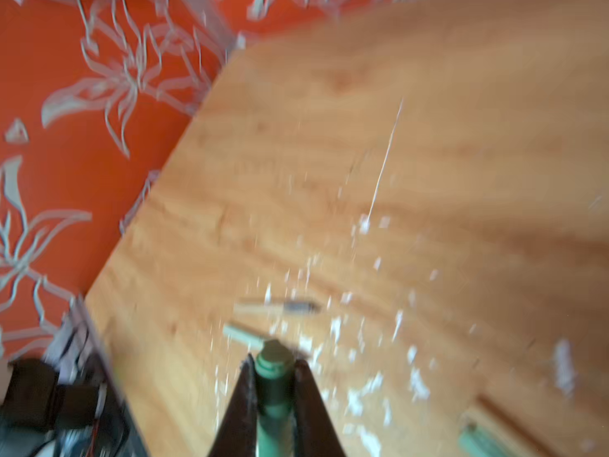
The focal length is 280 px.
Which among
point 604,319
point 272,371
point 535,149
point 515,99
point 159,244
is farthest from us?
point 159,244

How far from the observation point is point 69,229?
57.6 cm

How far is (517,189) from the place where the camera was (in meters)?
0.258

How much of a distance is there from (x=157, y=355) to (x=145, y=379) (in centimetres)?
3.4

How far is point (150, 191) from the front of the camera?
25.30 inches

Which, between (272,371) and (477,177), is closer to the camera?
(272,371)

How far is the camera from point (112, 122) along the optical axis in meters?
0.591

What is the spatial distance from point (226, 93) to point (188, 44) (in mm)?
188

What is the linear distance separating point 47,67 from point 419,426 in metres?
0.784

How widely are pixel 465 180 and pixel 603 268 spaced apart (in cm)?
10.9

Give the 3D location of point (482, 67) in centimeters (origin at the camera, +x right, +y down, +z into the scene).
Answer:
(19.4, -16.7, 32.3)

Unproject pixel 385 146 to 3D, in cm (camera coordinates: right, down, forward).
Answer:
(9.5, -9.4, 34.5)

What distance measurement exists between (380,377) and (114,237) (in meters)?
0.680

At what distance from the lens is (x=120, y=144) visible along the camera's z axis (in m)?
0.614

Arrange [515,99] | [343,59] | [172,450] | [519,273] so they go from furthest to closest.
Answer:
[343,59], [172,450], [515,99], [519,273]

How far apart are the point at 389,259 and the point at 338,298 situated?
6.3cm

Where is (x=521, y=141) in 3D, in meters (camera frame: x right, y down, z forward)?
(0.195, -0.075, 0.272)

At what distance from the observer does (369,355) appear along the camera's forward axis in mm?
262

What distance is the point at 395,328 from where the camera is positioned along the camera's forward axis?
261mm

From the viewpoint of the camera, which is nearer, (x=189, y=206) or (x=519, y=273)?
(x=519, y=273)

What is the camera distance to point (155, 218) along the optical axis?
575 mm

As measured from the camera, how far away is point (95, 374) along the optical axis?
45.8 centimetres
